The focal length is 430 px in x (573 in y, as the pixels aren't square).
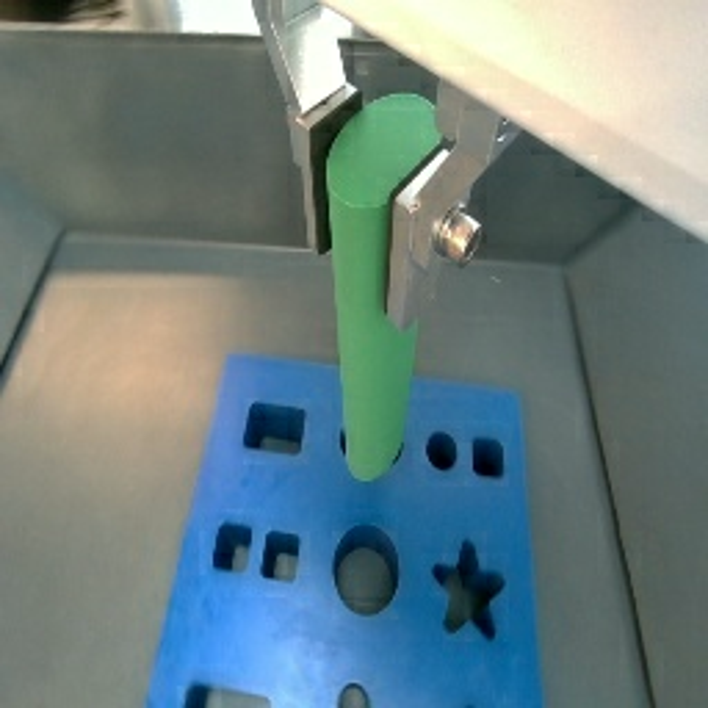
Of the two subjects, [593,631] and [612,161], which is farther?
[593,631]

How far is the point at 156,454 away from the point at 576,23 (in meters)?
0.37

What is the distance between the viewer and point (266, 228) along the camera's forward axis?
17.67 inches

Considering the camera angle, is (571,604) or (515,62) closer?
(515,62)

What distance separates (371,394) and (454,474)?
0.15 meters

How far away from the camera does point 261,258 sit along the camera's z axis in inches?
17.84

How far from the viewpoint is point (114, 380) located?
0.39 meters

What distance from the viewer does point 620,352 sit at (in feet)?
1.23

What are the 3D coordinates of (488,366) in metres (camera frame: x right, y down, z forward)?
(0.132, 0.009, 0.401)

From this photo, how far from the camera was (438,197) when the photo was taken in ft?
0.36

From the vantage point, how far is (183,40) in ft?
1.14

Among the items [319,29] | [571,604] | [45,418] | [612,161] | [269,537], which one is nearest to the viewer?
[612,161]

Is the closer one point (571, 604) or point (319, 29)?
point (319, 29)

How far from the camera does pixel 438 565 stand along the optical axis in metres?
0.28

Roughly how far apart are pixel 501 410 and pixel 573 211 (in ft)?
0.63

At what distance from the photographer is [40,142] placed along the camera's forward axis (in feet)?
1.32

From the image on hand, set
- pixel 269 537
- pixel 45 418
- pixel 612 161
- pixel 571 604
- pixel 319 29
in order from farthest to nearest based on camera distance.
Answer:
pixel 45 418 → pixel 571 604 → pixel 269 537 → pixel 319 29 → pixel 612 161

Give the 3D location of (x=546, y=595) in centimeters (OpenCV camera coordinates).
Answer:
(15.0, 13.6, 32.0)

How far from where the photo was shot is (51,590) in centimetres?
32.1

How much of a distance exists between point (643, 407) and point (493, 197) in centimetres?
18.9

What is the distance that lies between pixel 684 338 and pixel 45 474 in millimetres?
526

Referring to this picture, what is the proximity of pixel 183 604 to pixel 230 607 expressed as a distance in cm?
3.0

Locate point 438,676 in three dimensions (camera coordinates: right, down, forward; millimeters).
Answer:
(55, 145, 257)
